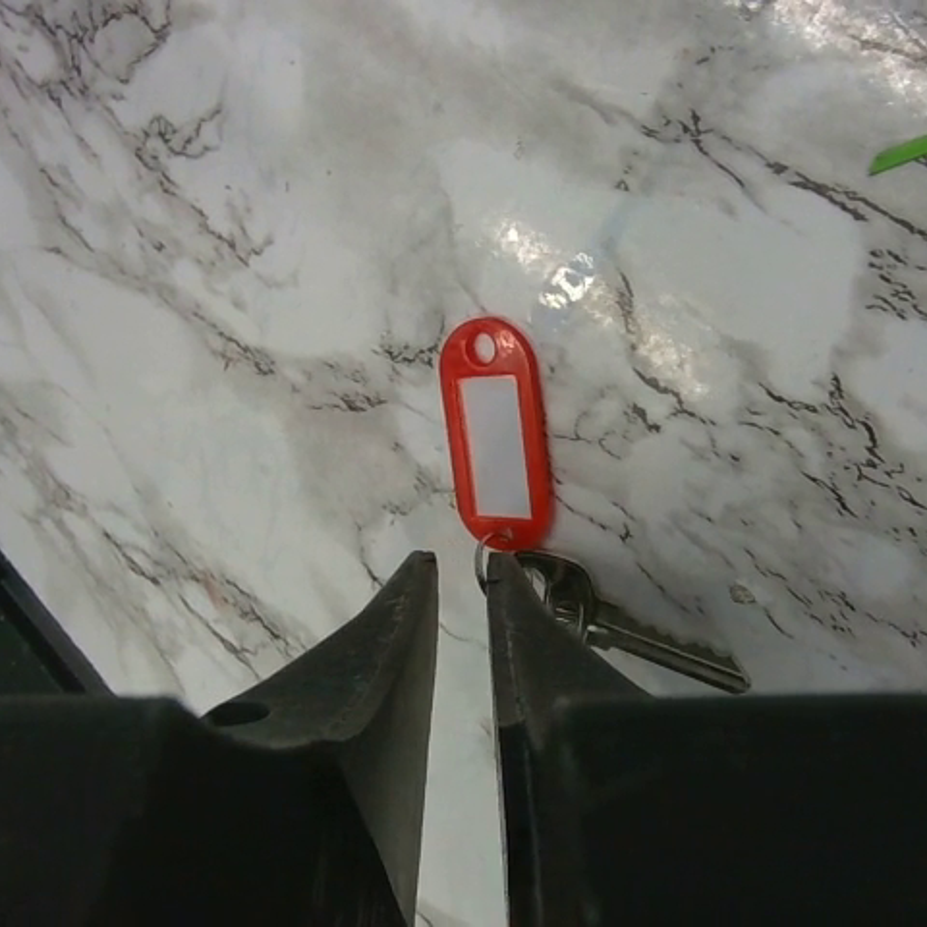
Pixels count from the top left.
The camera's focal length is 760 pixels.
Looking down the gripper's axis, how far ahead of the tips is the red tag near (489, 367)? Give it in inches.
That'd be 1.3 in.
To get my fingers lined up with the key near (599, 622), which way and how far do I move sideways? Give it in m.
It's 0.029 m right.
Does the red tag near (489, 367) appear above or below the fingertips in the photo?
In the photo, the red tag near (489, 367) is above the fingertips.
